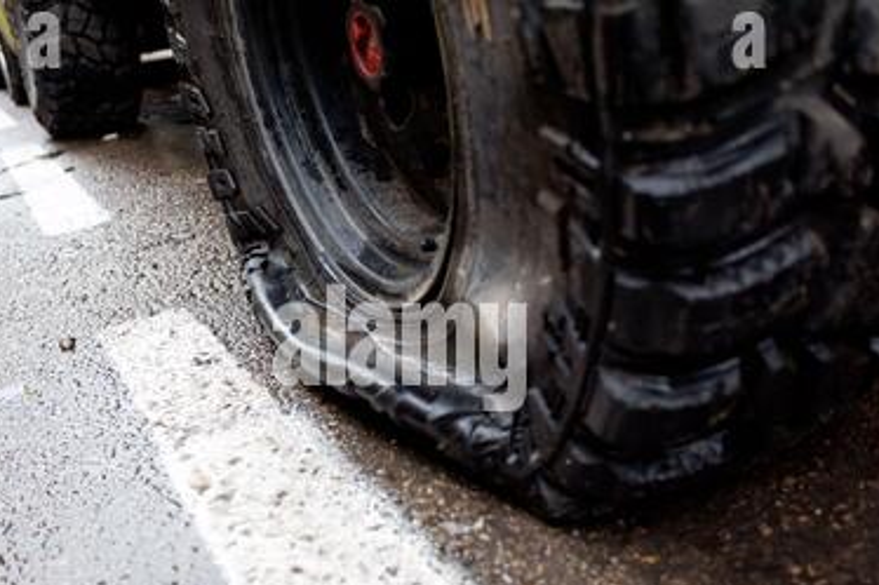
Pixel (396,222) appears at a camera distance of 1.3 m.
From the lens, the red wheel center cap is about 1.2 m away.
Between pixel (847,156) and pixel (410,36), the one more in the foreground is pixel (847,156).
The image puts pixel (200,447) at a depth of 1.3 m.
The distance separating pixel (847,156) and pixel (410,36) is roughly 0.4 m.
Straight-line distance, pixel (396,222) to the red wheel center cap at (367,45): 0.2 m.
